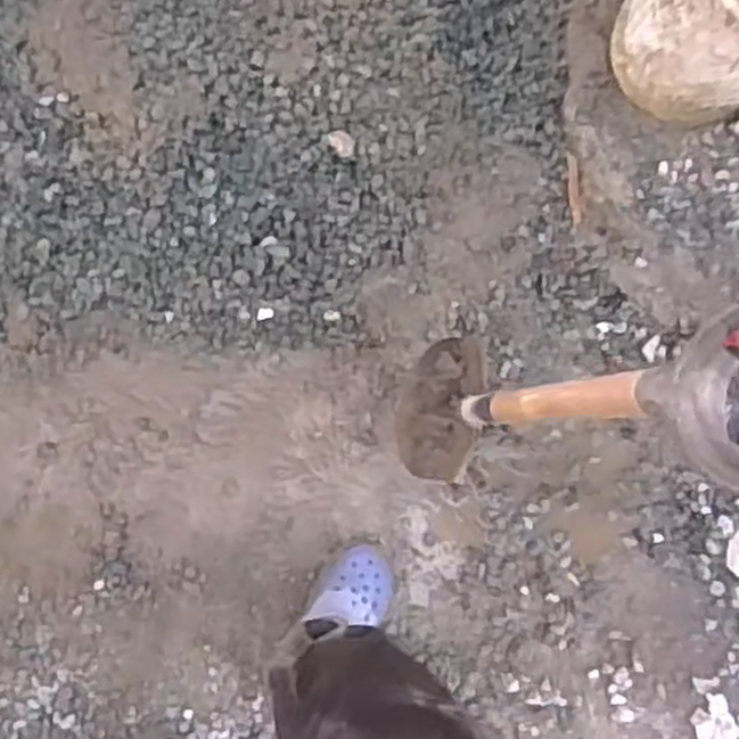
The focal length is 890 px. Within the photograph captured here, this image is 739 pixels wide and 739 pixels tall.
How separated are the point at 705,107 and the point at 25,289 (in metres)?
1.119

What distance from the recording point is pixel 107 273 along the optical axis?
55.61 inches

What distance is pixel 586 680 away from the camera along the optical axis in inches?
57.64

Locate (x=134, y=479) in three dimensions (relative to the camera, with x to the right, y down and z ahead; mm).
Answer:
(-385, 184, 1419)

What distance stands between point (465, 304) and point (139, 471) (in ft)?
2.051

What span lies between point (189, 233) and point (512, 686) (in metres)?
0.898

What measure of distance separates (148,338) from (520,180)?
702 mm

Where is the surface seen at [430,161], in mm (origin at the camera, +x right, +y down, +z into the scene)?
(97, -342, 1542)

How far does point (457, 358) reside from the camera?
1.402 meters

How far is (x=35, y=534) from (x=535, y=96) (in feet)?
3.657

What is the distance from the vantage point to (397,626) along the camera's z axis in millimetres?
1441

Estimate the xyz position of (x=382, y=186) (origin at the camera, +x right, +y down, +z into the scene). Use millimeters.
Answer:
(15, -294, 1502)

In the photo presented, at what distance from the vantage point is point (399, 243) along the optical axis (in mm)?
1535

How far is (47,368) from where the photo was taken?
1.436 meters

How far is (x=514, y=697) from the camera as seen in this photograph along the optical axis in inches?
56.42

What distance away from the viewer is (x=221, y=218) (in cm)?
143.0

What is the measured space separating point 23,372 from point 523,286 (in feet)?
2.843

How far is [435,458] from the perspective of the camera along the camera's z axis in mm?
1381
